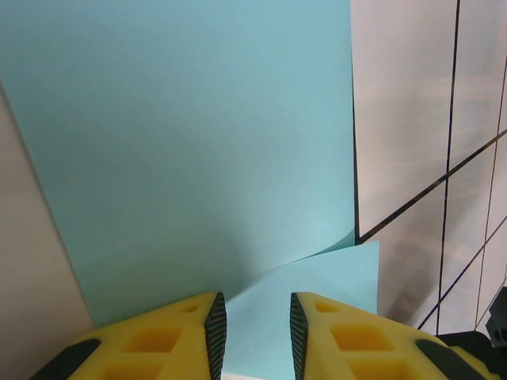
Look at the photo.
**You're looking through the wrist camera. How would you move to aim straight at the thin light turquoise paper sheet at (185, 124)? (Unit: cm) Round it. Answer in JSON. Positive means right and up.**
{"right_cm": -2, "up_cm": 5}

